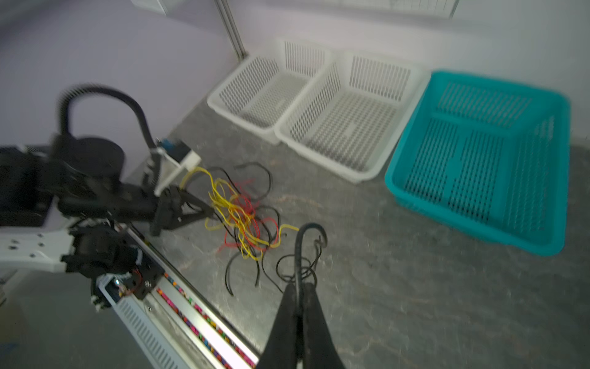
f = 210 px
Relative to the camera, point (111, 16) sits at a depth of 21.6 inches.
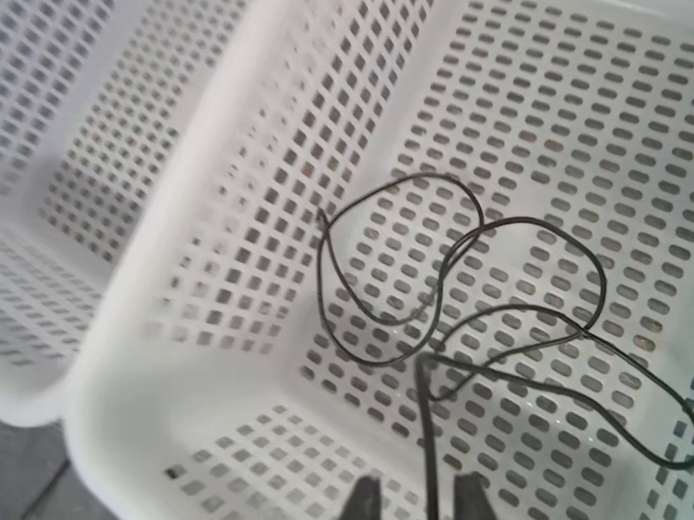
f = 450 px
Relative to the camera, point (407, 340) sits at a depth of 10.0 inches.
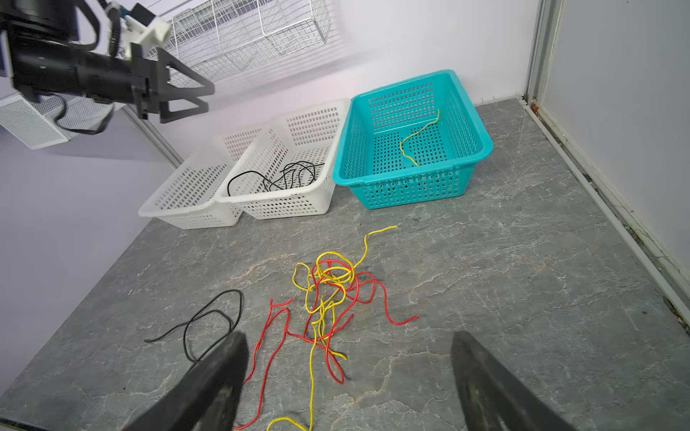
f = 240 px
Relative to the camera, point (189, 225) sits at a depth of 25.0 inches.
